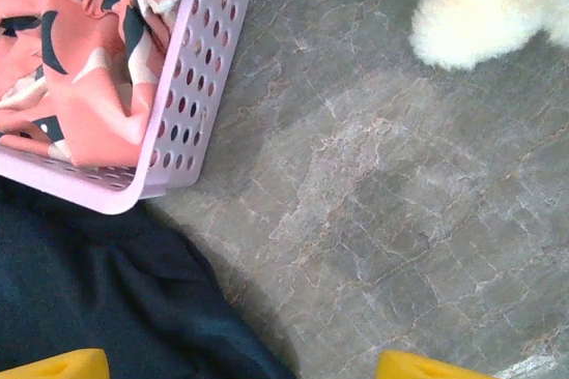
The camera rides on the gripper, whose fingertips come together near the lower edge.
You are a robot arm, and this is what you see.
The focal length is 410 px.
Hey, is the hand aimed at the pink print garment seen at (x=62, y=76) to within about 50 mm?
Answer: nope
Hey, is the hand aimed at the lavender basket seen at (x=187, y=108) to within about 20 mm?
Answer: nope
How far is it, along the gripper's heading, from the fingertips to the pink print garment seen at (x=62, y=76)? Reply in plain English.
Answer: The forward distance from the fingertips along the tool axis to the pink print garment seen at (x=62, y=76) is 13.1 cm.
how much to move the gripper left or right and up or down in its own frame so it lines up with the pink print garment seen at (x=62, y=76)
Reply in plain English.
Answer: The sideways and vertical offset from the gripper's axis to the pink print garment seen at (x=62, y=76) is 8.5 cm to the left and 4.9 cm up.
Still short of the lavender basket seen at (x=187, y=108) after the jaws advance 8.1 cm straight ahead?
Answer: yep
